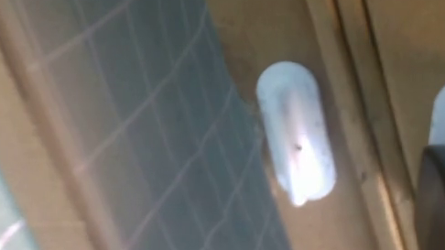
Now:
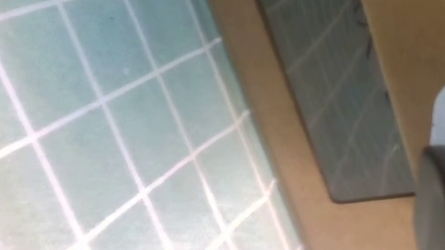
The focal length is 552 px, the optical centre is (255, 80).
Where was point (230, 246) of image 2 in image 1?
out of view
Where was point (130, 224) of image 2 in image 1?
out of view
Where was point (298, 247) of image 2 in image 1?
out of view
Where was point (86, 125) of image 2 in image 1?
out of view
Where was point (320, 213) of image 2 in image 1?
out of view
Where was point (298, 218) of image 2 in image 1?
out of view
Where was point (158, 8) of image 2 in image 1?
out of view
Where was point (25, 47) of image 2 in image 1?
out of view
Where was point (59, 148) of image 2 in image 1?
out of view
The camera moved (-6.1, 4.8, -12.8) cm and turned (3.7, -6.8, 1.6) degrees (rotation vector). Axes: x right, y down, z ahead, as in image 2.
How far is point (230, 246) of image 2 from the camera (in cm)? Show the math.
Match in image 1: out of view, so can't triangulate
Depth ≈ 30.9 cm
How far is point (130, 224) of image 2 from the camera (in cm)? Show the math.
Match in image 1: out of view, so can't triangulate
Depth ≈ 25.8 cm
